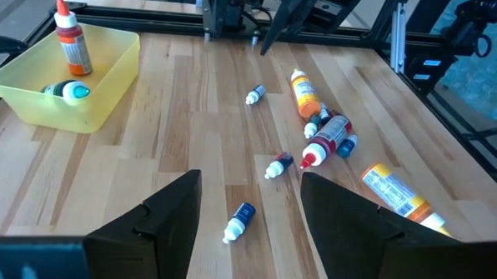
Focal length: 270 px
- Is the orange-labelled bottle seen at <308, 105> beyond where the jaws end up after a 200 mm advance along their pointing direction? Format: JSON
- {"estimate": true}
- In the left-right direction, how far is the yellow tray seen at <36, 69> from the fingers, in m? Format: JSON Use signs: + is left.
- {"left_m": 0.293}
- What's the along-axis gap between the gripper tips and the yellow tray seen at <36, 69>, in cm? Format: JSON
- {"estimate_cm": 29.8}
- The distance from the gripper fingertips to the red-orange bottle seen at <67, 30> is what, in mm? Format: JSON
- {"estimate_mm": 412}
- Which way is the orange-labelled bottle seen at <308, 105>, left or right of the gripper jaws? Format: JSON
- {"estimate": "right"}
